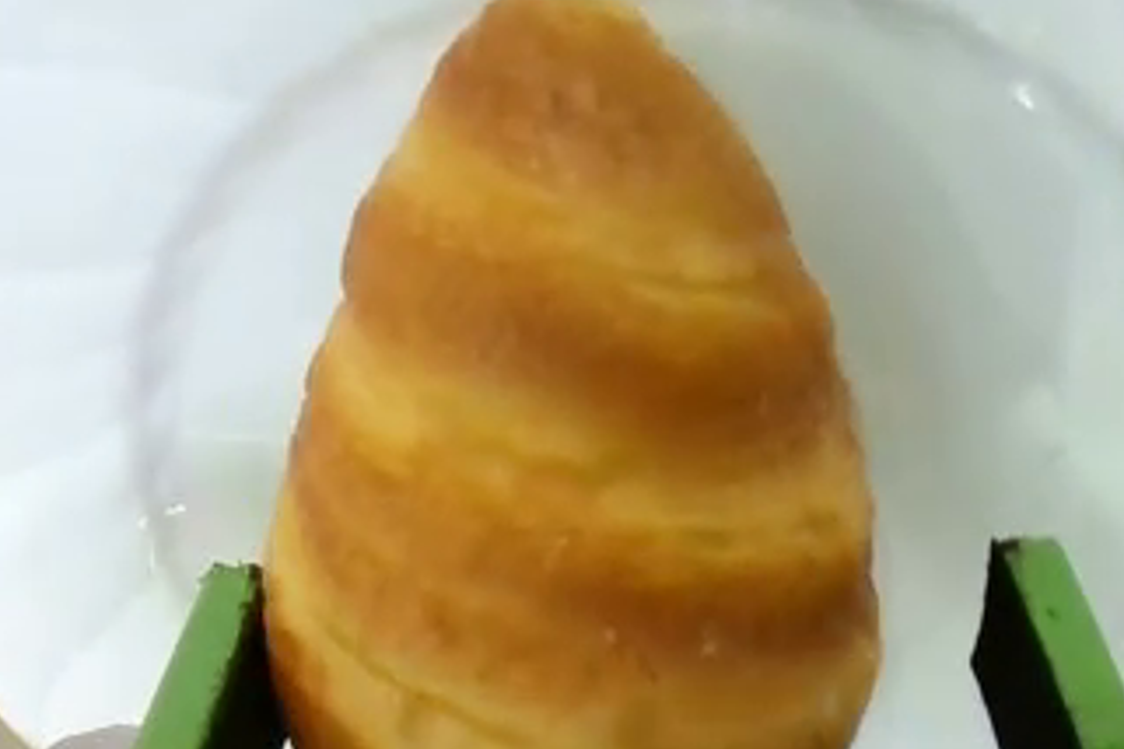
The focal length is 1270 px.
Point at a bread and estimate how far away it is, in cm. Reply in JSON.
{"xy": [583, 425], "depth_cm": 11.4}
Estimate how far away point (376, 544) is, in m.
0.117
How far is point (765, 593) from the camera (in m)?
0.119
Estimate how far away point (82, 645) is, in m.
0.171
